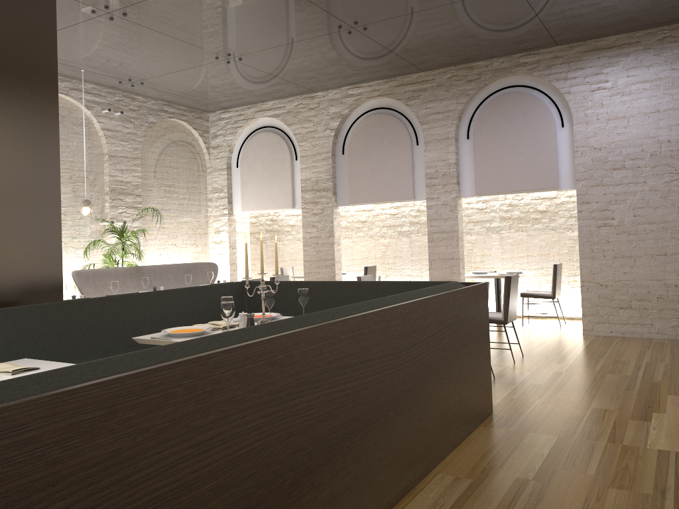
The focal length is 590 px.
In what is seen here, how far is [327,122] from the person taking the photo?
31.9ft

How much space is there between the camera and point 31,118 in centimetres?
415

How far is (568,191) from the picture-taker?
363 inches

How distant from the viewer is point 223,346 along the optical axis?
207 centimetres

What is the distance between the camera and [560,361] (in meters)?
6.13

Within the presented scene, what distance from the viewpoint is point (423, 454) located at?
3239mm

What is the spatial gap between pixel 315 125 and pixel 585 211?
4.48 meters

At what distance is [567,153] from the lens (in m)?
7.95

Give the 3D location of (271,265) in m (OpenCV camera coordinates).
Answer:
(-1.41, 0.74, 12.15)

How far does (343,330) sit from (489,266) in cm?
773

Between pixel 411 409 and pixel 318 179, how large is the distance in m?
6.97

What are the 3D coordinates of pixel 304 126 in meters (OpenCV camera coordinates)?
(-0.60, -1.76, 9.97)

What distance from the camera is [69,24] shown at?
21.4ft

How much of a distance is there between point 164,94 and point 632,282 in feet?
24.6

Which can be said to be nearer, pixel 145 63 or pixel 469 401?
pixel 469 401

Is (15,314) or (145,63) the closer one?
(15,314)

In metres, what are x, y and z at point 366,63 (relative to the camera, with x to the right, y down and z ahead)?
(0.38, -2.36, 8.37)

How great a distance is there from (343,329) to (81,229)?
702 centimetres

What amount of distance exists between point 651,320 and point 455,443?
4831 millimetres

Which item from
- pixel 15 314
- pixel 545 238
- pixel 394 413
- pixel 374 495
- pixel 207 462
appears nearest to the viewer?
pixel 207 462

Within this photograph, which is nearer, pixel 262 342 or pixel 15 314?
pixel 262 342

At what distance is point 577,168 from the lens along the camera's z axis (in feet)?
25.5

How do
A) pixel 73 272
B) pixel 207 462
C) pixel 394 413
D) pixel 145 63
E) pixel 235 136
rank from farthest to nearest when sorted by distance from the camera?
pixel 235 136 → pixel 145 63 → pixel 73 272 → pixel 394 413 → pixel 207 462
